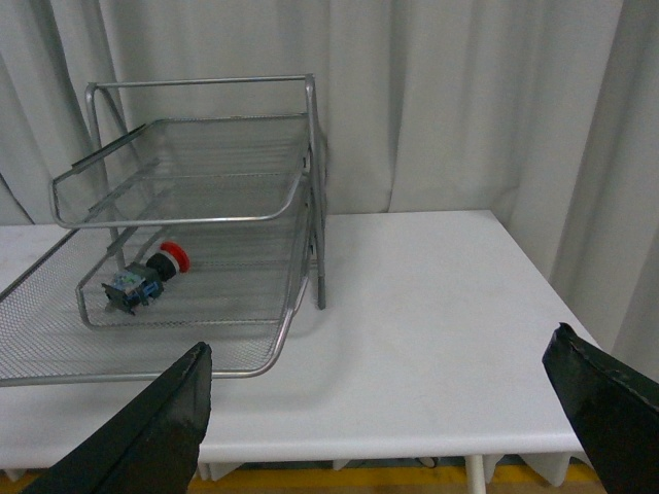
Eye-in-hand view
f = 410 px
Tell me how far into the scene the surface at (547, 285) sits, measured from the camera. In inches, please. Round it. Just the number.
22
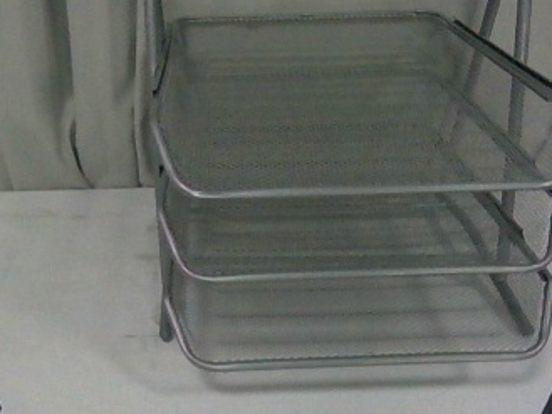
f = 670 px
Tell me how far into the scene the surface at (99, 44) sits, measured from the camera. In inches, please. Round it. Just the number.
25
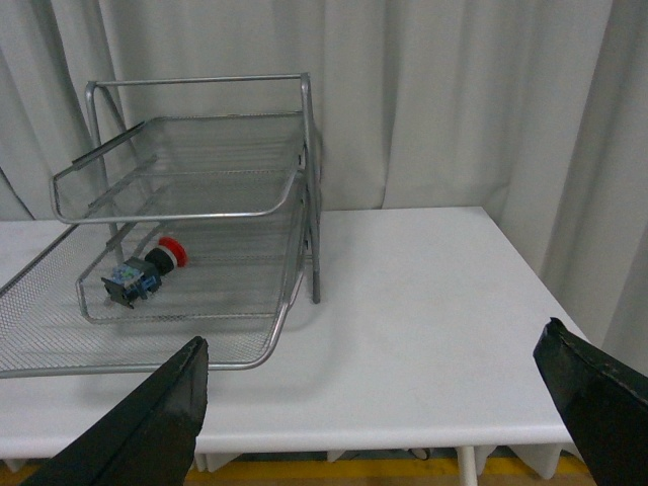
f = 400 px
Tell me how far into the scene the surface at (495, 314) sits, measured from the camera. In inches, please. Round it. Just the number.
20
